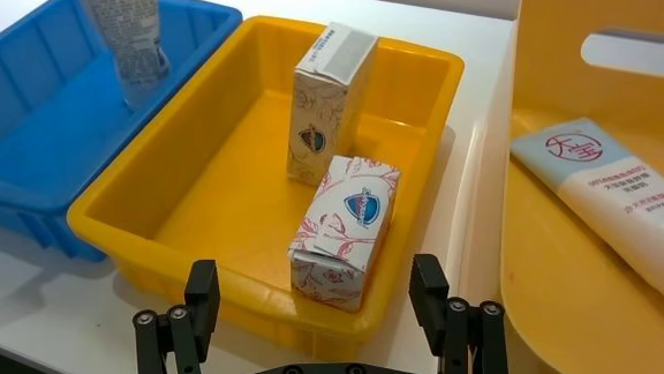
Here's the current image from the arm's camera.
**Could you tell me whether the small box at (344, 233) would fit into a gap 0.08m wide?**
yes

**What is the distance between the camera and the tall box at (330, 99)?**
0.270m

